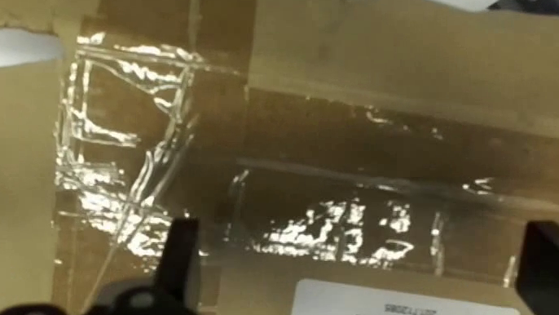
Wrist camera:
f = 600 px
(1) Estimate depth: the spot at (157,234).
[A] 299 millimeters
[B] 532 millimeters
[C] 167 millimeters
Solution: C
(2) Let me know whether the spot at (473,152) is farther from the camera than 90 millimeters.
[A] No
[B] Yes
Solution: B
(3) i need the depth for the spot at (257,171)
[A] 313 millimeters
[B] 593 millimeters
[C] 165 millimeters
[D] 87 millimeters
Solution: C
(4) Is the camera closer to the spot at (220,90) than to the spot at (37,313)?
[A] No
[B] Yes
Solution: A
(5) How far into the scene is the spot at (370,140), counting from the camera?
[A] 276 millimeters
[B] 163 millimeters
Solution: B
